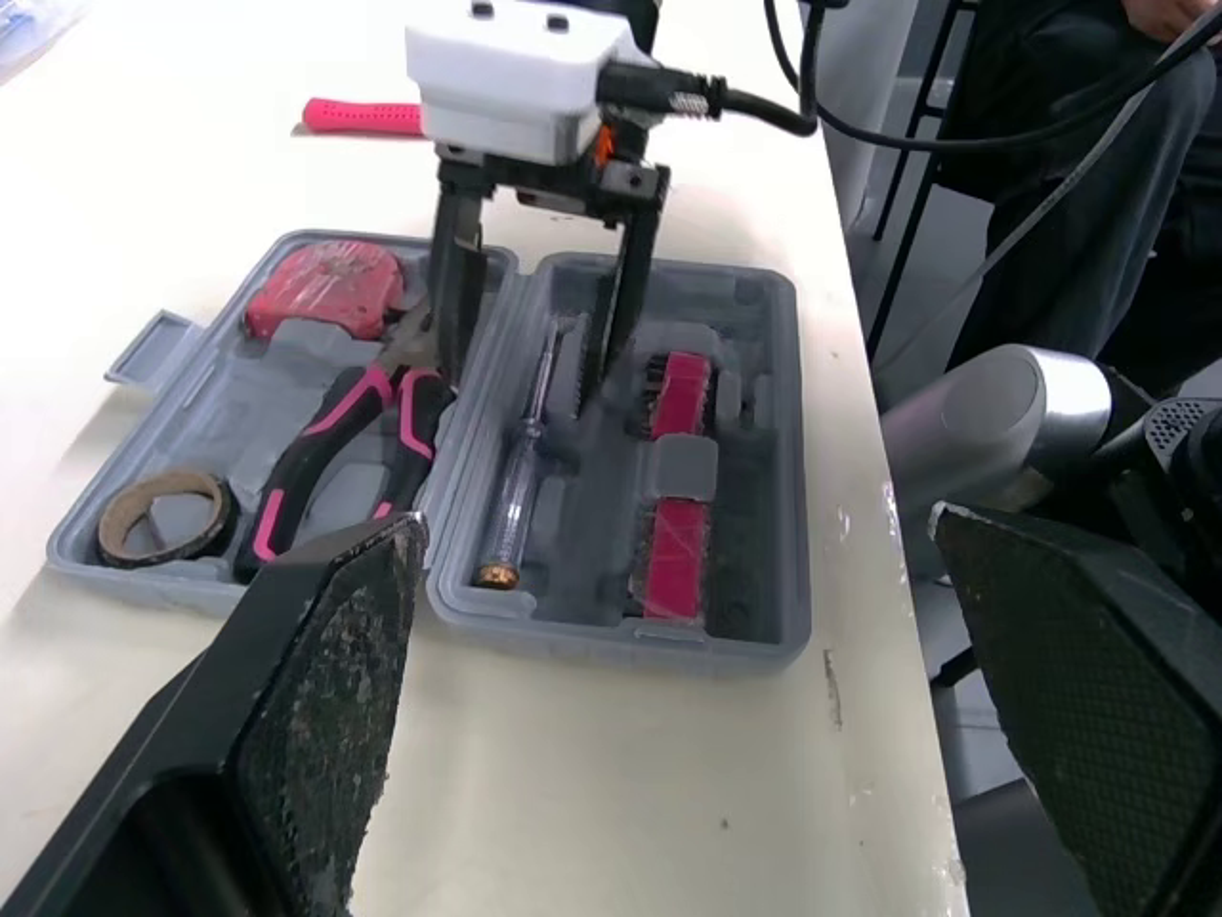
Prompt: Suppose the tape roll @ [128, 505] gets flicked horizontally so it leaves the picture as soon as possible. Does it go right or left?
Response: left

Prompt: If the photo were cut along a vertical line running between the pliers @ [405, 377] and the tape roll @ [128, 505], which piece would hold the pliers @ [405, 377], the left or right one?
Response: right

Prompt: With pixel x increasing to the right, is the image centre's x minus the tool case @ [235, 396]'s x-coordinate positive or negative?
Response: positive

